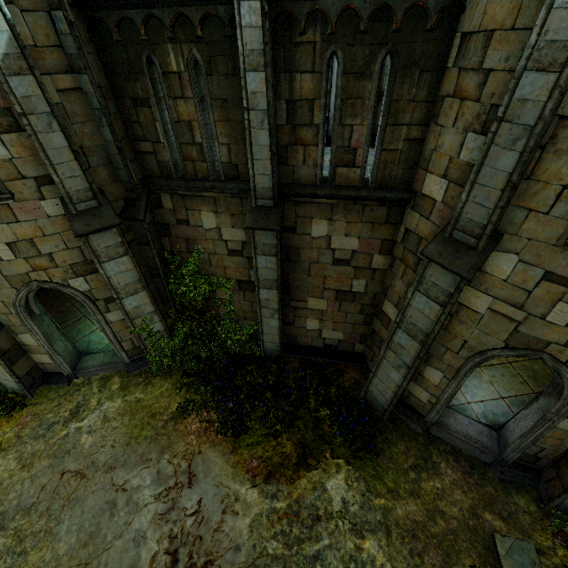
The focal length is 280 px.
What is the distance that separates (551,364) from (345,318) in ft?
15.9

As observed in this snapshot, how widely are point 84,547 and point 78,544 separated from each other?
0.17 meters

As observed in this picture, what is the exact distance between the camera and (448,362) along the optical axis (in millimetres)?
6906

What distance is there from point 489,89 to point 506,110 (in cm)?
67

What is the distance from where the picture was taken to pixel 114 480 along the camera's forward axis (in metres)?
7.42

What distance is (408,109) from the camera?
5.51 m

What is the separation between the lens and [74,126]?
20.0 feet

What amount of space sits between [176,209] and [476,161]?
6976 mm

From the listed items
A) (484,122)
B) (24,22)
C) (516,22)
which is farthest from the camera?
(24,22)

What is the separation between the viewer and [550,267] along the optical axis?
185 inches

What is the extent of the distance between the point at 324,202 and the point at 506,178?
3.61m

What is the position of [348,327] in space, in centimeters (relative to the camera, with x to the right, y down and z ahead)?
(211, 144, 930)

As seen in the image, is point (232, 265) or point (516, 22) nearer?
point (516, 22)

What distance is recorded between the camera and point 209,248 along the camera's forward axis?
8.43m

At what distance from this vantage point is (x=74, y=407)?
905cm

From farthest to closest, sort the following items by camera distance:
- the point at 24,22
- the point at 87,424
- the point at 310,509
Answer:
the point at 87,424
the point at 310,509
the point at 24,22

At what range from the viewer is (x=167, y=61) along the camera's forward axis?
570 cm

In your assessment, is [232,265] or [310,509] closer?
[310,509]

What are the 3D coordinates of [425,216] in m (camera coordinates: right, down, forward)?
(3.11, -1.47, 6.24)

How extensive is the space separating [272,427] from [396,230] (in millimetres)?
6421

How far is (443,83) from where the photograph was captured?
512cm

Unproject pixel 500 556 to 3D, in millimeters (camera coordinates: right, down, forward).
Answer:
(4680, 5867, 6125)

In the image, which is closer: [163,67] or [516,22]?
[516,22]
